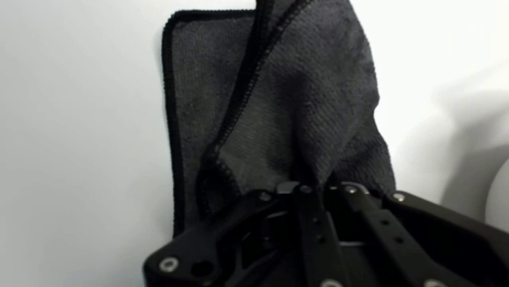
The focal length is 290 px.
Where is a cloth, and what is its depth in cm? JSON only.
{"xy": [271, 89], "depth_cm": 14.1}
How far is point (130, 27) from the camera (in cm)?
19.2
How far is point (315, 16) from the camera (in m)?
0.131
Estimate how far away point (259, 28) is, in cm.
14.3
